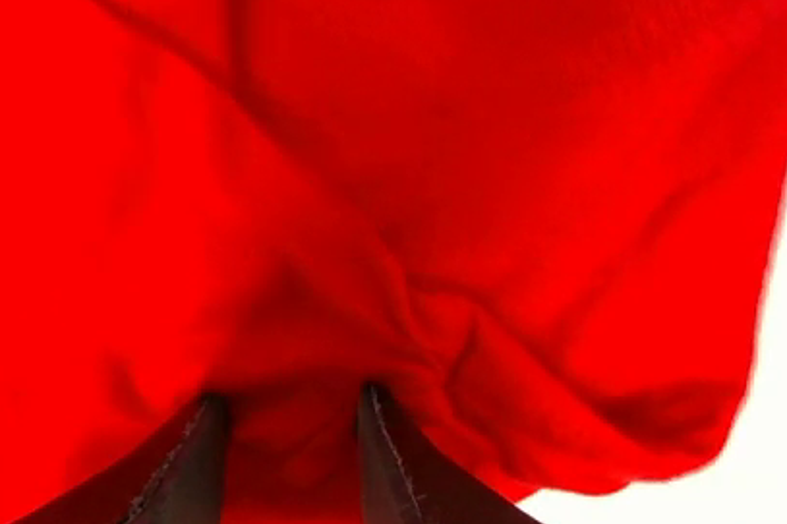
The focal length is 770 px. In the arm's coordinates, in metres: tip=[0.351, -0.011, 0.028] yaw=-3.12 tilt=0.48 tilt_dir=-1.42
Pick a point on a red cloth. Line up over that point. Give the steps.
Red cloth: pixel (87, 134)
Going straight down, the gripper lands at: (290, 407)
Error right in the image ≈ -0.032 m
Error up in the image ≈ 0.054 m
Image right, in the arm's axes = (cos(yaw), sin(yaw)) = (cos(-3.12), sin(-3.12)) = (-1.000, -0.022)
Image up, in the arm's axes = (-sin(yaw), cos(yaw)) = (0.022, -1.000)
Move = error right · image right + error up · image up = -0.032 · (-1.000, -0.022) + 0.054 · (0.022, -1.000) = (0.033, -0.053) m
New position = tip + move = (0.351, -0.011) + (0.033, -0.053) = (0.384, -0.064) m
Distance to move = √(0.033² + (-0.053)²) = 0.062 m
Lined up before the move (within 0.02 m)? 0.062 ≥ 0.02, so no
